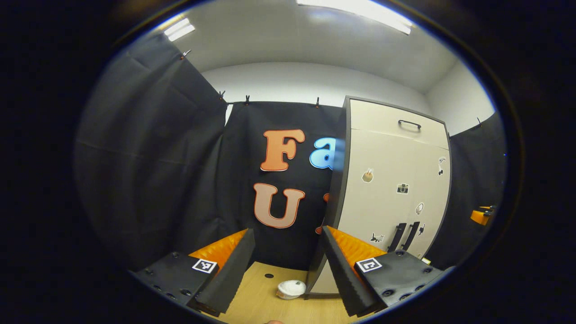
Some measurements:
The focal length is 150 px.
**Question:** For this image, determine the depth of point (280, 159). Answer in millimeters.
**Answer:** Looks like 913 mm.

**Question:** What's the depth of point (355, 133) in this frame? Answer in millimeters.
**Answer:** It's 453 mm away.

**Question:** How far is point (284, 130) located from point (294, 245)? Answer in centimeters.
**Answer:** 87.7 cm

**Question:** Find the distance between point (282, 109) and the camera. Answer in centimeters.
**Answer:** It's 100.4 cm away.

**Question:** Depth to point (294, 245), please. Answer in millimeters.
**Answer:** 802 mm from the camera.

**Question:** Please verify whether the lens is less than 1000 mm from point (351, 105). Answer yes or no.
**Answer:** yes

